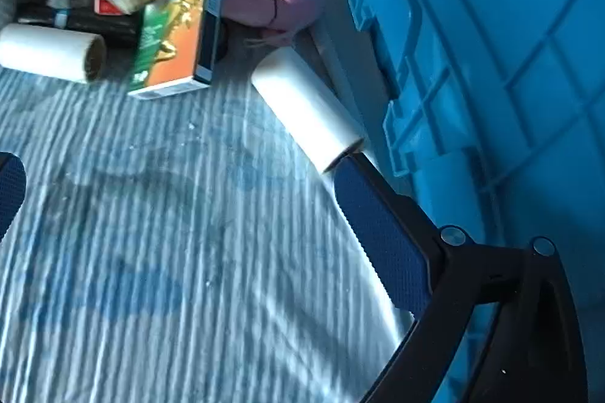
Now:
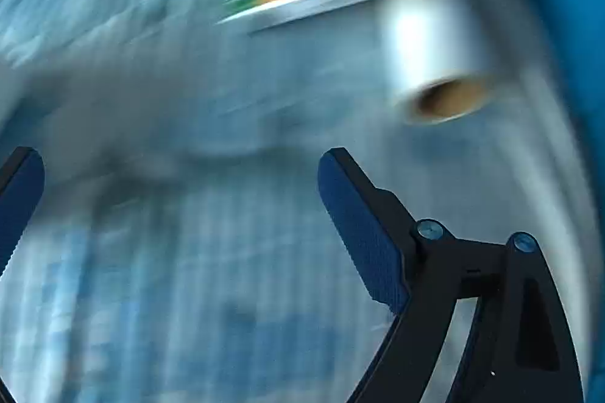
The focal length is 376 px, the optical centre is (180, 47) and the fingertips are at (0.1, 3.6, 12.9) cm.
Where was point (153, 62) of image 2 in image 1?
[86, 118]
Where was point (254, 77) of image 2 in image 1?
[146, 128]
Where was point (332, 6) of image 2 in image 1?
[184, 91]
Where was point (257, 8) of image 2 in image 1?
[146, 89]
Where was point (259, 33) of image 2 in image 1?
[153, 101]
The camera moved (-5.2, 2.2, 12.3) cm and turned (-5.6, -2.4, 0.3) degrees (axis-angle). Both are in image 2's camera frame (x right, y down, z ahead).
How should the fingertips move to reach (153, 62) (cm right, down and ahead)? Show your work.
In image 1: (86, 118)
Lens distortion: too large to triangulate
Estimated depth ~ 19.3 cm
Right of the camera = (x - centre x) * depth / focal length = (153 - 180) * 19.3 / 376 = -1.4 cm
Down from the camera = (y - centre y) * depth / focal length = (62 - 47) * 19.3 / 376 = 0.8 cm
From the fingertips = (right, down, depth) - fingertips = (-1.4, 0.8, 19.3) - (0.1, 3.6, 12.9) = (-1.5, -2.8, 6.4) cm
Between the fingers? no
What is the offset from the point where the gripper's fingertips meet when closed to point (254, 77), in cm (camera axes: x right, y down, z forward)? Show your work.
In image 1: (146, 128)
Lens distortion: small
With the camera's turn undone = (146, 128) rotated by (5.6, 2.4, -0.3) degrees = (163, 90)
Parallax in x = 163 - 254 = -91 px
Pixels from centre = 163 - 180 = -17 px
Depth = (focal length * move right - pixels from centre * move ahead) / parallax = (376 * (-5.2) - (-17) * 12.3) / (-91) = (-1955.2 - (-209.1)) / (-91) = -1746.1 / (-91) = 19.2 cm
Right of the camera = (x - centre x) * depth / focal length = (254 - 180) * 19.2 / 376 = 3.8 cm
Down from the camera = (y - centre y) * depth / focal length = (77 - 47) * 19.2 / 376 = 1.5 cm
From the fingertips = (right, down, depth) - fingertips = (3.8, 1.5, 19.2) - (0.1, 3.6, 12.9) = (3.7, -2.1, 6.3) cm
Between the fingers? no
